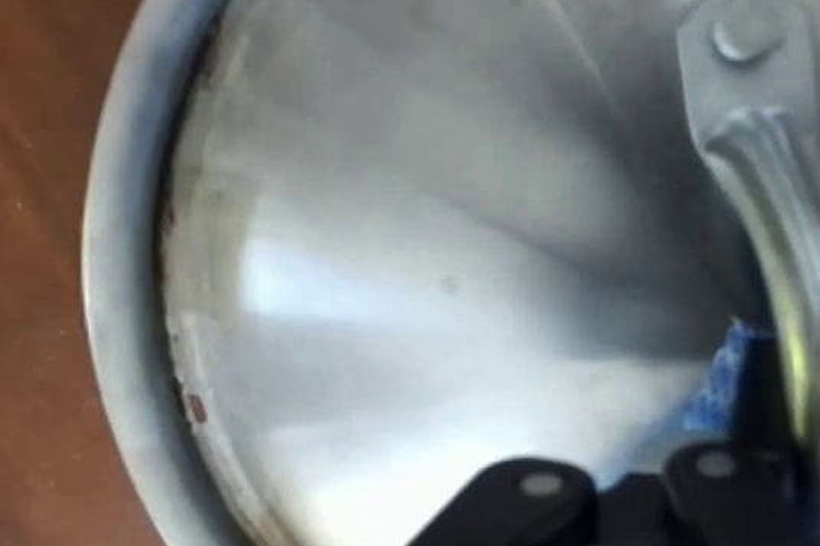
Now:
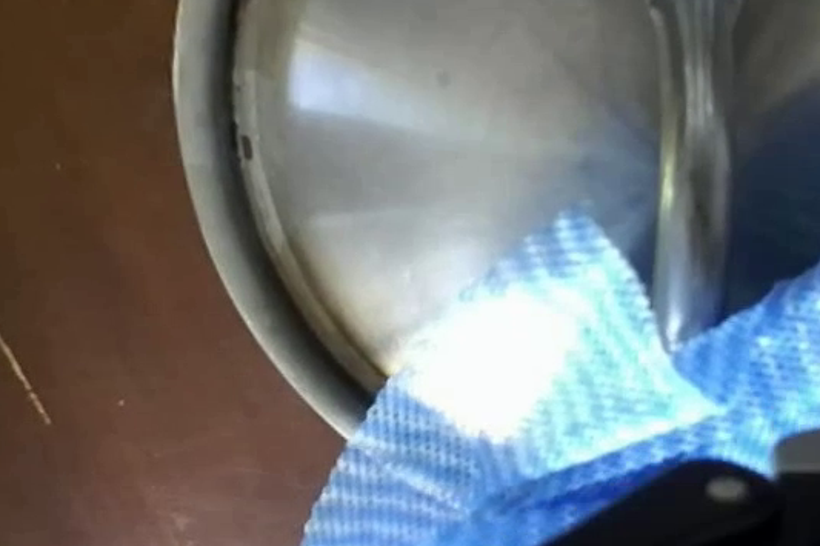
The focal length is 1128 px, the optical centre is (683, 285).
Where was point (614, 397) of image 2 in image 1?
out of view
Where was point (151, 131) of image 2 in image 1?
[55, 376]
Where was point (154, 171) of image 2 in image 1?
[66, 422]
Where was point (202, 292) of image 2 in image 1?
out of view
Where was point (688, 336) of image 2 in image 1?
out of view
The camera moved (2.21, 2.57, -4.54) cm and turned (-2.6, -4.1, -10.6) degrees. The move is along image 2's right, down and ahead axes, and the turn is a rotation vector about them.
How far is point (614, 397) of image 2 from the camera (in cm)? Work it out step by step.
Match in image 1: out of view, so can't triangulate
Estimated depth ~ 18.4 cm
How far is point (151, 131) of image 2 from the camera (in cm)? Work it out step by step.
Match in image 1: (55, 376)
Lens distortion: small
With the camera's turn undone = (55, 376) rotated by (2.6, 4.1, 10.6) degrees = (156, 217)
Shift in y = 217 - 131 = 86 px
Pixels from centre = 217 - 285 = -68 px
Depth = (focal length * move down - pixels from centre * move ahead) / shift = (1128 * 2.57 - (-68) * (-4.54)) / 86 = (2898.96 - 308.72) / 86 = 2590.24 / 86 = 30.1 cm
